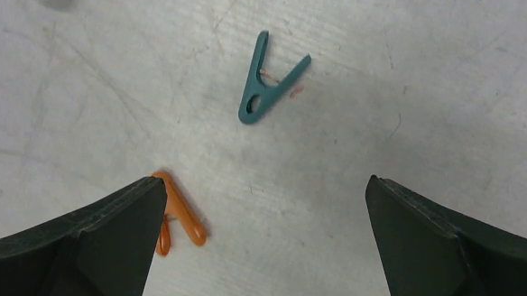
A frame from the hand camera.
Does the orange clip at (179,208) need to move down or up in the image so that it reaches the teal clip at (254,89)?
Answer:
up
Which lateral side of the orange clip at (179,208), as seen in the photo, are the fingertips on?
Answer:
right
